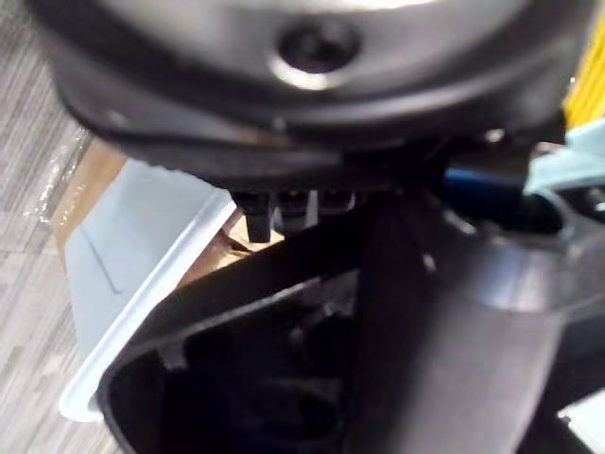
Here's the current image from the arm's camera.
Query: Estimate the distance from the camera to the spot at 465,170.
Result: 4.7 centimetres
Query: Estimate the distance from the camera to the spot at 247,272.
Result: 8.4 centimetres
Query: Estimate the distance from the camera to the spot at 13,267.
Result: 73.7 centimetres
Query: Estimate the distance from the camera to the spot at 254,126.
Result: 4.7 centimetres
